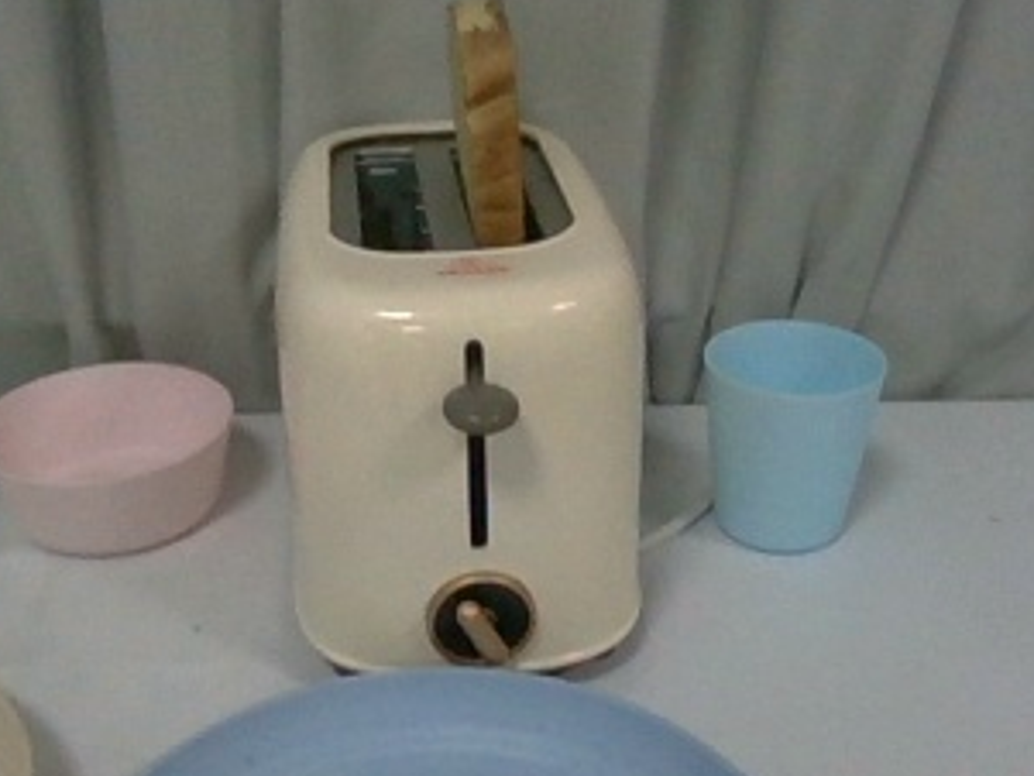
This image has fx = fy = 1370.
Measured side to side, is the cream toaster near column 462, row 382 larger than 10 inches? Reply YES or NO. NO
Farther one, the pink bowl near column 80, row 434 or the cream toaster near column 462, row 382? the pink bowl
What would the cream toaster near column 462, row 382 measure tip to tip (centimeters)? 19.7 centimeters
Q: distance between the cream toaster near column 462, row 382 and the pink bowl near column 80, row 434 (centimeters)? 29.3 centimeters
